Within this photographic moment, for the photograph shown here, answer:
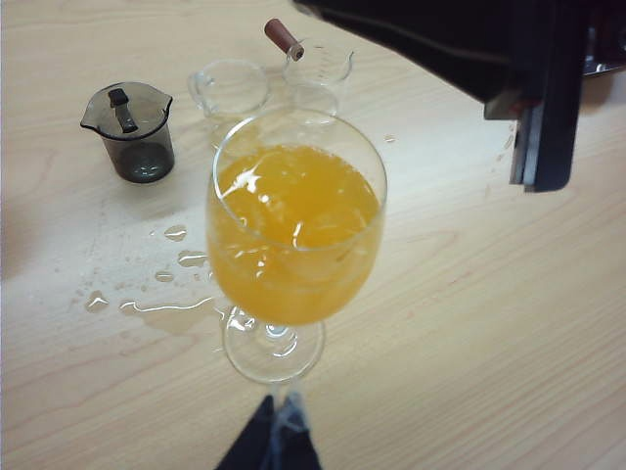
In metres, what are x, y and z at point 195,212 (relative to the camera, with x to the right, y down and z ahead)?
(-0.106, -0.020, 0.373)

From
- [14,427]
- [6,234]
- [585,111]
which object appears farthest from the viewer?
[585,111]

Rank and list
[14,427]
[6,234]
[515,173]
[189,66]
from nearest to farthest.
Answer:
[515,173] → [14,427] → [6,234] → [189,66]

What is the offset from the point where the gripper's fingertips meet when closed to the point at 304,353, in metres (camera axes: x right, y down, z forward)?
(-0.003, 0.049, 0.233)

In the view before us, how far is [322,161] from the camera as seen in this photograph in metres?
0.194

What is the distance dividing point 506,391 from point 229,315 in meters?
0.217

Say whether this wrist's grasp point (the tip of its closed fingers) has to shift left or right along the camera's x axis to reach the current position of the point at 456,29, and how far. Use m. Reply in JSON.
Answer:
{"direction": "right", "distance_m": 0.049}

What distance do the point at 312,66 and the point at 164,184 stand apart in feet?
0.693

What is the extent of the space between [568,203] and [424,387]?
0.246 meters

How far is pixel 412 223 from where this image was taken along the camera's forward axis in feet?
1.310

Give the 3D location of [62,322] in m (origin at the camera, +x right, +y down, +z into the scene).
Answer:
(-0.183, 0.061, 0.315)

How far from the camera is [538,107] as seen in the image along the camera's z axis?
0.454ft

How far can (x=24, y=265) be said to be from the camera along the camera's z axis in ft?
1.083

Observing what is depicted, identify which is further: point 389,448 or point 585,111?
point 585,111

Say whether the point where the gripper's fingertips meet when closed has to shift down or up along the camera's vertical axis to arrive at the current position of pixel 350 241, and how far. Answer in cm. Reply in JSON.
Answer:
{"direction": "up", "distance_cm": 3.6}

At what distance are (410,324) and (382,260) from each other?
0.190ft

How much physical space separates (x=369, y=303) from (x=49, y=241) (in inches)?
9.93

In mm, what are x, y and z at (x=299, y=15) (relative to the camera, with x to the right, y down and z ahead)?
(-25, -256, 517)

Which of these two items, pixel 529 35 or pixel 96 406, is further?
pixel 96 406

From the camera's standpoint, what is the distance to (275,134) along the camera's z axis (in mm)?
196

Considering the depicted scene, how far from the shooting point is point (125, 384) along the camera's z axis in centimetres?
30.2

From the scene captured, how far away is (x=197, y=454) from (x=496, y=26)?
28.8 centimetres

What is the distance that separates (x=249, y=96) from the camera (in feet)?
1.461

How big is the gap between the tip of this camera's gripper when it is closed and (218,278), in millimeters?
100

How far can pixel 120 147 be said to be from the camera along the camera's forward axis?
334 millimetres

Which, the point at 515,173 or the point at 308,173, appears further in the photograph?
the point at 308,173

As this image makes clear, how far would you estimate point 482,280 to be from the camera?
38.2cm
